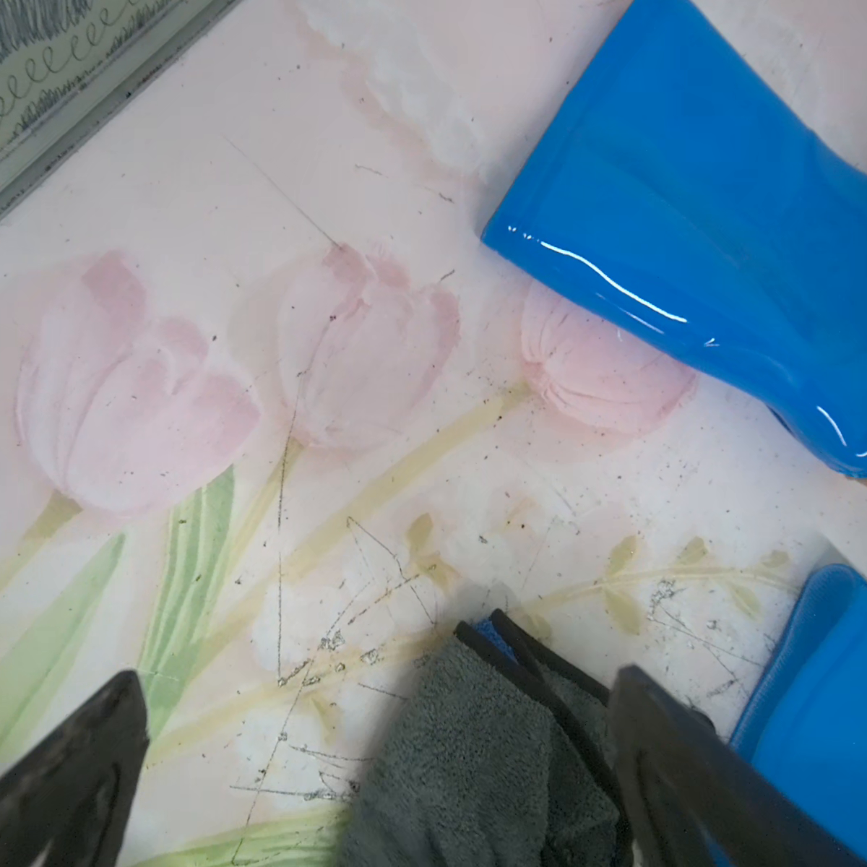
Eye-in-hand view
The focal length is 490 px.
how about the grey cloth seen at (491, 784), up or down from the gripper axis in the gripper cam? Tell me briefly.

Direction: down.

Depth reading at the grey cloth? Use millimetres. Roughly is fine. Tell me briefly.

Estimated at 218 mm.

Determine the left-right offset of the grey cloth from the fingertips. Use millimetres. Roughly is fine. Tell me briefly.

Approximately 51 mm to the right.

